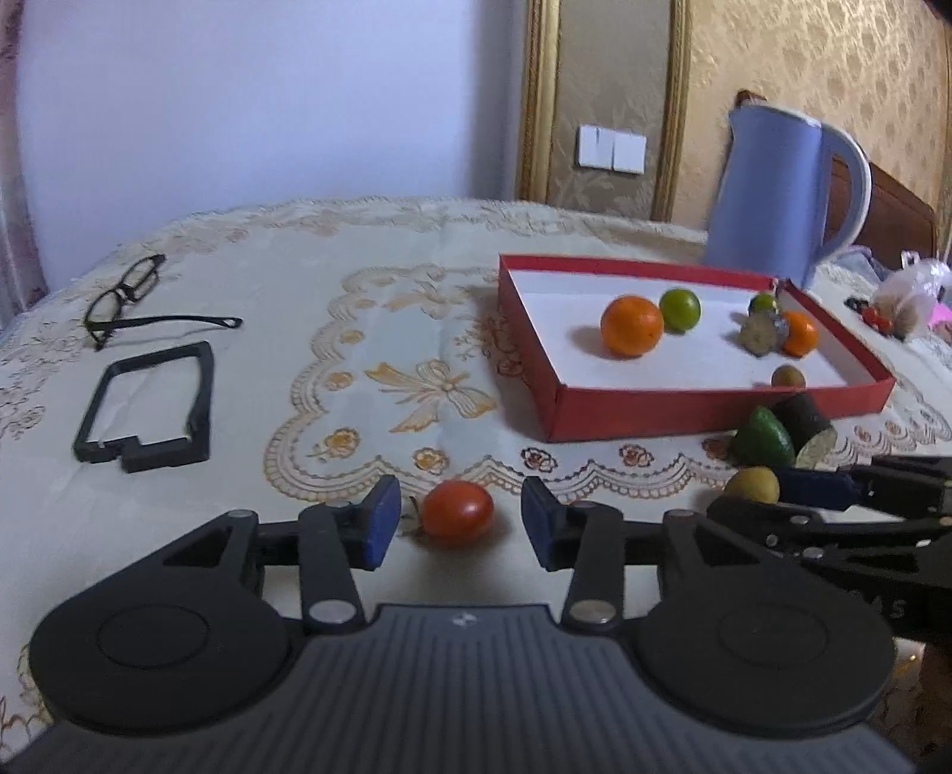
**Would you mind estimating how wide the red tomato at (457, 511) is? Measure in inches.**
1.1 in

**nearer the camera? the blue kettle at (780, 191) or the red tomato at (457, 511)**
the red tomato

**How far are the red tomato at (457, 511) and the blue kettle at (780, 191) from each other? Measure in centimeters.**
48.6 cm

